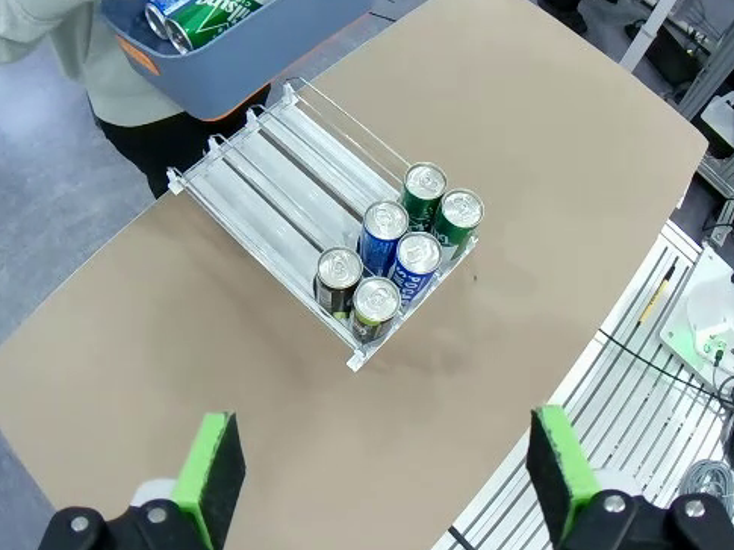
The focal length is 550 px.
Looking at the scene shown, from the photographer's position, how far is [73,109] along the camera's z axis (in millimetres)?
1825

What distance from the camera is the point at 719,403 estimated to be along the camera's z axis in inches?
33.53

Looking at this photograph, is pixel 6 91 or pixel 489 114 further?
pixel 6 91

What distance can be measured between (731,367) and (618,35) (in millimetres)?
2008

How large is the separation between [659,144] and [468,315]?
1.688ft

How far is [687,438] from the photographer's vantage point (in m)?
0.82

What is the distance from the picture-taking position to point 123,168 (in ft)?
5.77

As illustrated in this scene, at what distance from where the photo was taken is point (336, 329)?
69.4cm

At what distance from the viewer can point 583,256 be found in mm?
778

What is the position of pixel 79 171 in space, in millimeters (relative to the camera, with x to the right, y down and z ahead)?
(-1028, -355, 1734)

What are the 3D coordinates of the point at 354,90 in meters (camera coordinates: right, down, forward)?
(-0.021, -0.299, 0.849)

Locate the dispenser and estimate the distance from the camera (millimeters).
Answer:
(265, 179), 770 millimeters

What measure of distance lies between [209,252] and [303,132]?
23.3cm

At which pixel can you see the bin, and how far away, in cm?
(277, 50), 54.6 cm

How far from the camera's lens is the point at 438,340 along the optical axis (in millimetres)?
714

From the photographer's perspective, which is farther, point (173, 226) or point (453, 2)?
point (453, 2)

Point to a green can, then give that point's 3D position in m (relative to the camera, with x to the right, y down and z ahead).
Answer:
(226, 5), at (-0.152, -0.283, 0.515)

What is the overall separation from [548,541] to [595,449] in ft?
0.56

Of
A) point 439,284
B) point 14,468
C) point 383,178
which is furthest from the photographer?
point 14,468

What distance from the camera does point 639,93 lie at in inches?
36.21
